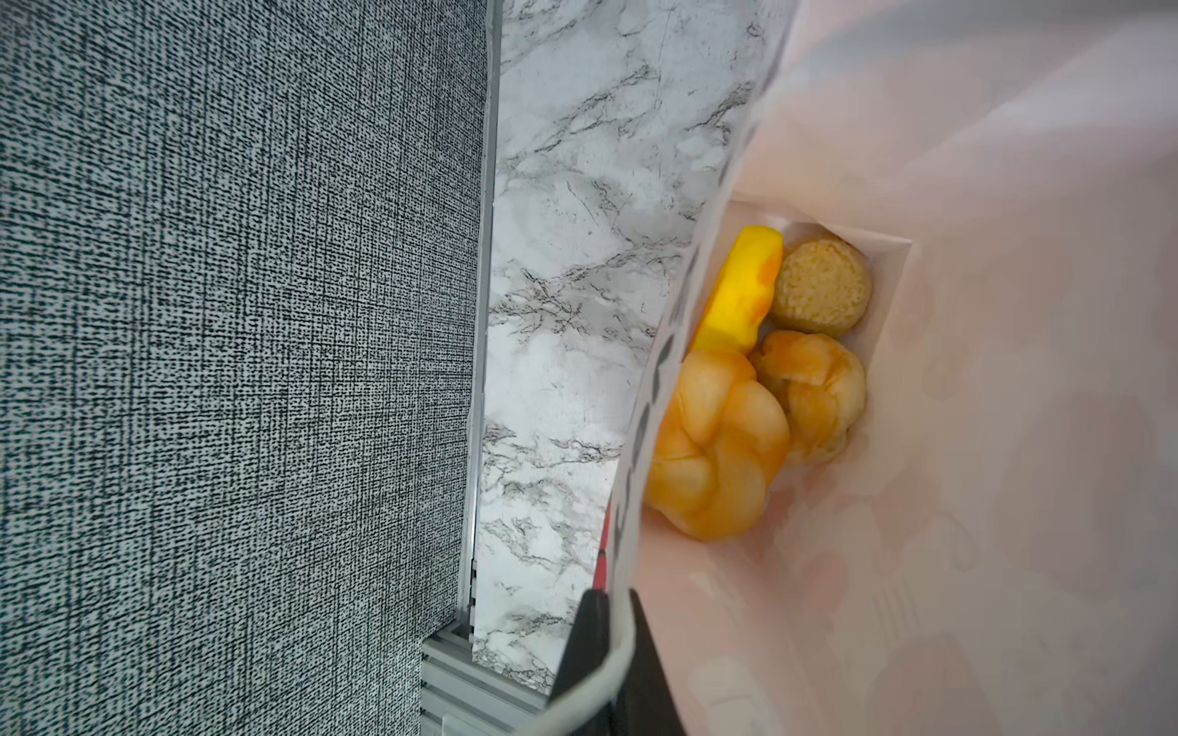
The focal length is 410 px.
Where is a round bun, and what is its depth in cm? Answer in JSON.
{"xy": [823, 286], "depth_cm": 21.4}
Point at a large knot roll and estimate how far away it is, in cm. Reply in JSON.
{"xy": [713, 446], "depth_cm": 18.7}
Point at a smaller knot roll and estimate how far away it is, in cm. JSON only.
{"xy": [811, 394], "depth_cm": 19.8}
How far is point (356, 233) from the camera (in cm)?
35.6
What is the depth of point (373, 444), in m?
0.384
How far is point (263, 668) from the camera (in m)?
0.316
